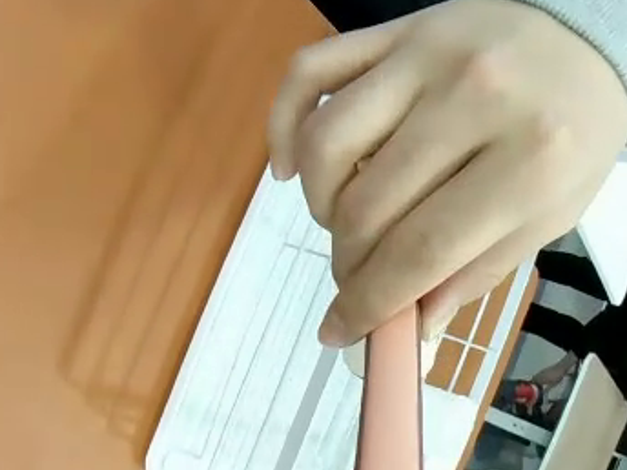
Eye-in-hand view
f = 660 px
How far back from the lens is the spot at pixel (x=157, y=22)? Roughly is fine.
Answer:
0.45 m.
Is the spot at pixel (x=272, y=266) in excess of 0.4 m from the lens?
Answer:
Yep.
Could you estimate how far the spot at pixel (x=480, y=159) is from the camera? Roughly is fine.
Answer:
0.21 m.
